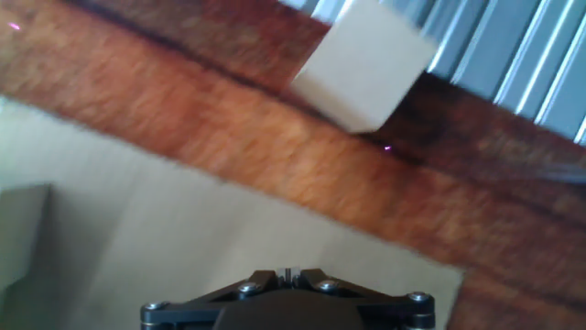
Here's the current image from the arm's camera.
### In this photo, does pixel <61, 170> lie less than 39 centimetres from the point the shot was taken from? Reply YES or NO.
YES

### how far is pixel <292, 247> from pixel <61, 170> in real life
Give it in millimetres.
~155 millimetres

